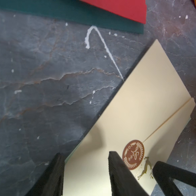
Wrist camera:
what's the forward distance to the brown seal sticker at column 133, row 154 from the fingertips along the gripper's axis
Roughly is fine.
0.02 meters
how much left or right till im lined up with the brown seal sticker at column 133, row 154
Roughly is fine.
right: 0.05 meters
